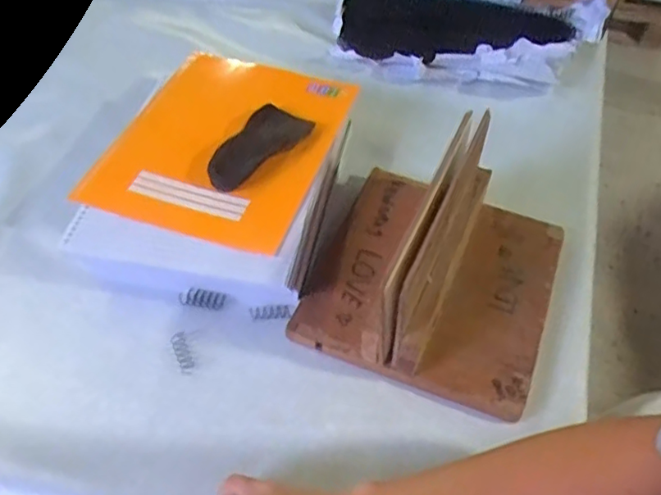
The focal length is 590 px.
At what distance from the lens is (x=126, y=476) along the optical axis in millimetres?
433

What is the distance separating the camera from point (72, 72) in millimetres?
718

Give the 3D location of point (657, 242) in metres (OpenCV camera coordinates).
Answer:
(0.870, -0.012, 1.558)

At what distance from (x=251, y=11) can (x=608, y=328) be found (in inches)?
42.30

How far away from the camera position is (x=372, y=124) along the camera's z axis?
2.190ft

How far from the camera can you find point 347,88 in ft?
2.020

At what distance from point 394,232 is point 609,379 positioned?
988 millimetres

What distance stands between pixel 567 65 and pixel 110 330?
57.5cm

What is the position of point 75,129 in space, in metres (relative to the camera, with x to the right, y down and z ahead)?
(-0.290, -0.134, 0.665)

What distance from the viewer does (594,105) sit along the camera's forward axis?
703 mm

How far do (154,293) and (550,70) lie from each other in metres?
0.508

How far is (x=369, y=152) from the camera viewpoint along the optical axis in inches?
25.74

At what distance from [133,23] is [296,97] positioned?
1.036ft

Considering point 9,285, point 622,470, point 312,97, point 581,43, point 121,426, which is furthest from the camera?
point 581,43

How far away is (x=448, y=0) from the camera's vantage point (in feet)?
2.456

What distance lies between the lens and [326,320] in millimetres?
494

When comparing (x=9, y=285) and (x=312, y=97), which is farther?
(x=312, y=97)

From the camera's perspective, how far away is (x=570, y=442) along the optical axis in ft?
1.118

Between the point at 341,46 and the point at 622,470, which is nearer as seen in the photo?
the point at 622,470

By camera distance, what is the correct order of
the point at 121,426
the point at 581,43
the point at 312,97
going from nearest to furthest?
1. the point at 121,426
2. the point at 312,97
3. the point at 581,43

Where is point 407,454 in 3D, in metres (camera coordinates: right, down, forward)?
(0.059, 0.158, 0.448)

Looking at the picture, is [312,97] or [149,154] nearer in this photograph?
[149,154]

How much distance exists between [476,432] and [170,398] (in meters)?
0.244
